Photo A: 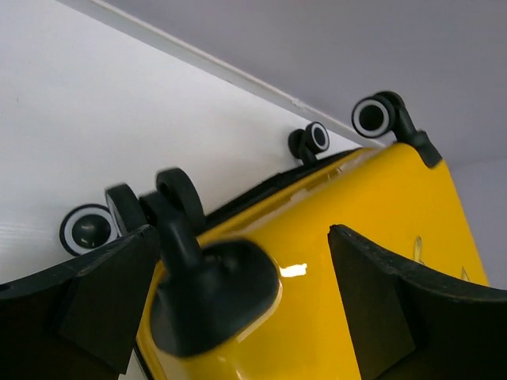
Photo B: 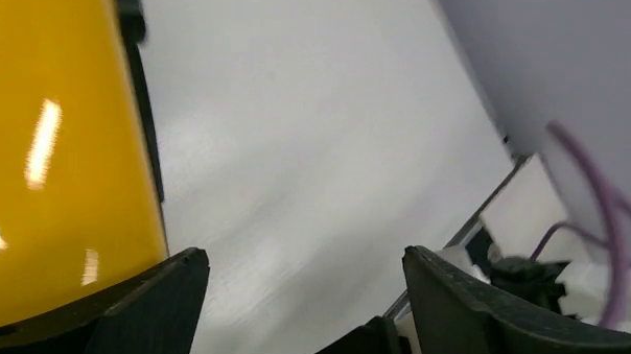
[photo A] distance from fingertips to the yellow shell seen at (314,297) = 9.9 cm
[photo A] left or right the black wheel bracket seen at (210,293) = Left
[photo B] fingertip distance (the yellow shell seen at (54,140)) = 8.4 cm
